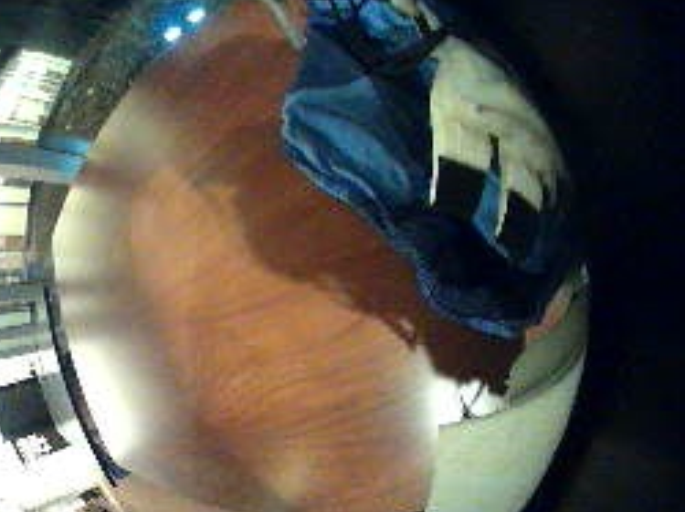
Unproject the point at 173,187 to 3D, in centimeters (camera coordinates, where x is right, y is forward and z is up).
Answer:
(-13.0, 13.0, 6.7)

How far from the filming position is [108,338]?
0.393 feet

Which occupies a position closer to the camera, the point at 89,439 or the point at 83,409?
the point at 89,439

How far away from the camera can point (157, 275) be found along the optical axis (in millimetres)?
124

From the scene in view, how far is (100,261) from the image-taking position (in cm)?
13.0

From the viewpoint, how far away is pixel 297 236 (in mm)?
122

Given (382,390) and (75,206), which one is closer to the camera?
(382,390)

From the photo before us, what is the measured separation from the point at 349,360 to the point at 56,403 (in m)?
1.345

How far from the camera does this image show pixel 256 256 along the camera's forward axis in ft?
0.400

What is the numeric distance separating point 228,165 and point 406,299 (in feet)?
0.463

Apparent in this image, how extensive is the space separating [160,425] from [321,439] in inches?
7.10

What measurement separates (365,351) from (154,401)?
21.1 cm

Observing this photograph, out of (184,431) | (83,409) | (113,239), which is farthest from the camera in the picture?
(83,409)

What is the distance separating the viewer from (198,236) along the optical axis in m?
0.125

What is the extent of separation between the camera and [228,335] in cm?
11.7

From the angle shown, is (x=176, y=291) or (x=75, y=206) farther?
(x=75, y=206)

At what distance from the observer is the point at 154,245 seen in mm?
127

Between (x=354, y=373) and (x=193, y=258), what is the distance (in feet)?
0.445

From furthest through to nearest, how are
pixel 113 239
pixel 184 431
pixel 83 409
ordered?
pixel 83 409 > pixel 113 239 > pixel 184 431

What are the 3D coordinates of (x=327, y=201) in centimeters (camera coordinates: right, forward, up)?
(-0.7, 12.3, 3.1)

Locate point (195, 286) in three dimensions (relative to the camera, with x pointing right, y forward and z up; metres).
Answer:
(-0.103, 0.121, -0.020)

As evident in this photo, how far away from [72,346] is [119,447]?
0.767ft

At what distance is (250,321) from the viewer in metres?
0.118
